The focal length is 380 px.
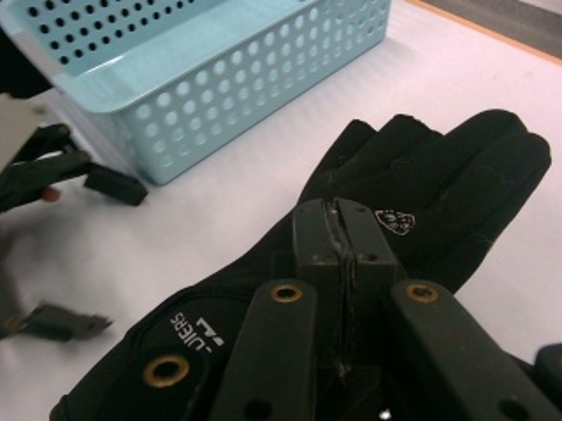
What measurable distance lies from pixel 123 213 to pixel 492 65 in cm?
33.8

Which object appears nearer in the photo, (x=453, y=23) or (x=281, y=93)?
(x=281, y=93)

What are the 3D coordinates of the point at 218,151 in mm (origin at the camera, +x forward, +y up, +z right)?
(309, 47, -50)

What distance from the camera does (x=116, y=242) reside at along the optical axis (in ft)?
0.884

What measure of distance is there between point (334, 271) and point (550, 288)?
20.3cm

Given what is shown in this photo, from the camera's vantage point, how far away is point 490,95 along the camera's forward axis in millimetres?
314

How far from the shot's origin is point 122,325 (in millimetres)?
234

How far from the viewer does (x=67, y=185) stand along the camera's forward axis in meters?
0.304

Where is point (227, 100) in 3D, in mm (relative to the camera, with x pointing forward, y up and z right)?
(282, 81, -39)

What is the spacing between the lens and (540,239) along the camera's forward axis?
23.5 cm

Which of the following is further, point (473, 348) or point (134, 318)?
point (134, 318)

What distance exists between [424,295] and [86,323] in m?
0.198

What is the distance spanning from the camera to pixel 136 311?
0.239 meters

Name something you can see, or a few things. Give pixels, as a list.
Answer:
- long black fabric glove (443, 188)

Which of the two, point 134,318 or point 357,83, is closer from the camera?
point 134,318

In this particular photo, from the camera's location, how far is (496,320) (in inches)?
8.27

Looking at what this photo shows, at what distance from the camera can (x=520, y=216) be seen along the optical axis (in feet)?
0.805

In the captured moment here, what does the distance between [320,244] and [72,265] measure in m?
0.232
